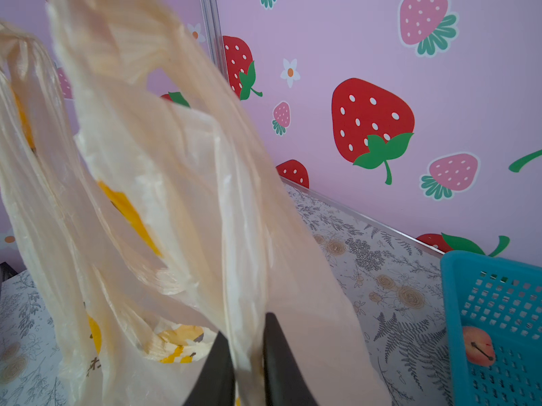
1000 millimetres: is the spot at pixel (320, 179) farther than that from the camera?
no
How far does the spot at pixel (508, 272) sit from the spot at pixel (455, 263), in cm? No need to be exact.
Estimated: 6 centimetres.
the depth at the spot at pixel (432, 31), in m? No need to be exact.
0.37 metres.
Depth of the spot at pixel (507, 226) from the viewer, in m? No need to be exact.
Depth: 0.41 metres.
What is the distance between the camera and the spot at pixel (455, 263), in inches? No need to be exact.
It's about 14 inches away.
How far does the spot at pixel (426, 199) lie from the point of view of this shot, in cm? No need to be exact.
Looks like 48 centimetres.
